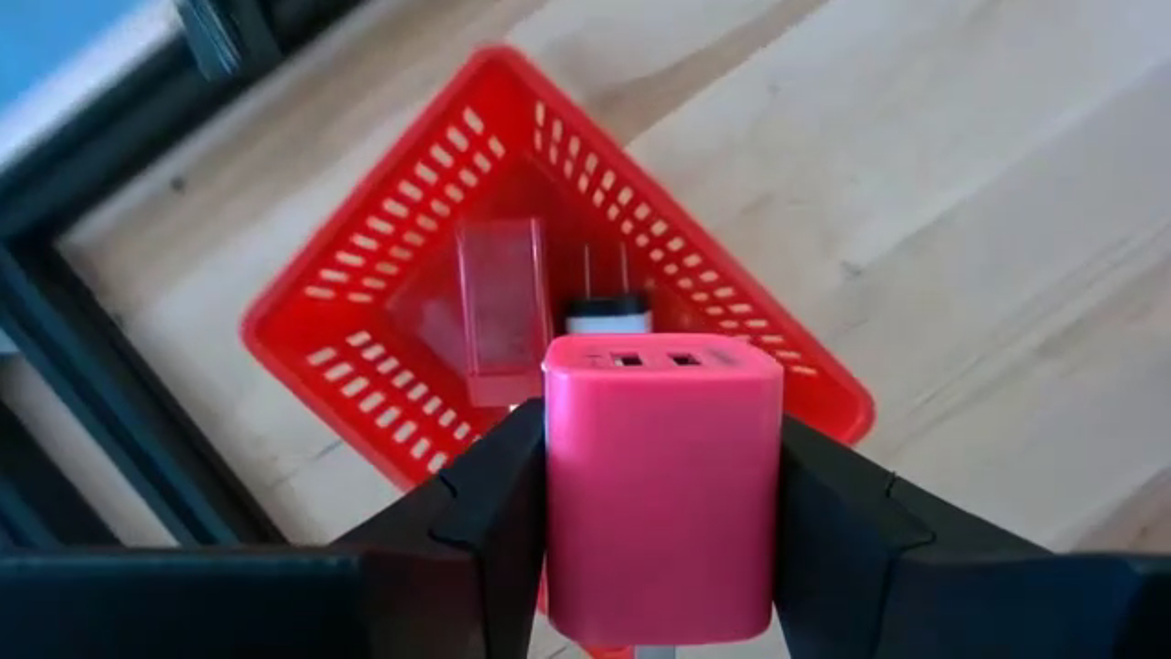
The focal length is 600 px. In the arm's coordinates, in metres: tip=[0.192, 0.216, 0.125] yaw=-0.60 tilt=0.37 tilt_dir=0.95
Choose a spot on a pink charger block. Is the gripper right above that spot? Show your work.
Pink charger block: pixel (661, 480)
Spot straight below the gripper: (644, 437)
Offset right in the picture ≈ 0.000 m
Offset up in the picture ≈ -0.001 m
Picture right, in the arm's axes = (cos(yaw), sin(yaw)) = (cos(-0.60), sin(-0.60)) = (0.825, -0.565)
Picture up, in the arm's axes = (-sin(yaw), cos(yaw)) = (0.565, 0.825)
Move = offset right · picture right + offset up · picture up = 0.000 · (0.825, -0.565) + (-0.001) · (0.565, 0.825) = (-0.001, -0.001) m
Target = tip + move = (0.192, 0.216) + (-0.001, -0.001) = (0.191, 0.215) m
Distance to move = √((-0.001)² + (-0.001)²) = 0.001 m
Lined up (within 0.02 m)? 0.001 < 0.02, so yes
